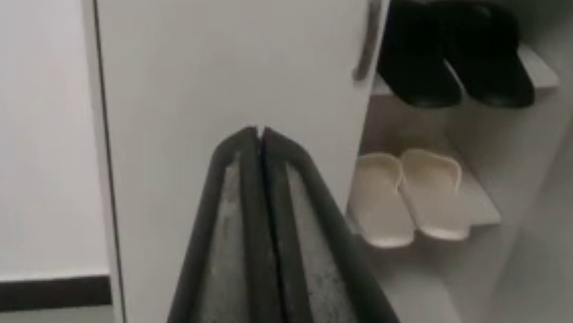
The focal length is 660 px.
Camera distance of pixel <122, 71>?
467 millimetres.
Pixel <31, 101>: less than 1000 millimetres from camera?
Yes.
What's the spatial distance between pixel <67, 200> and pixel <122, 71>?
422 millimetres.
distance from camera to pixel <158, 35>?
458 millimetres.
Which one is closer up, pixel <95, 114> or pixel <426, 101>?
Pixel <95, 114>.
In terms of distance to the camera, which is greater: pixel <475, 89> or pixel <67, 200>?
Pixel <67, 200>.
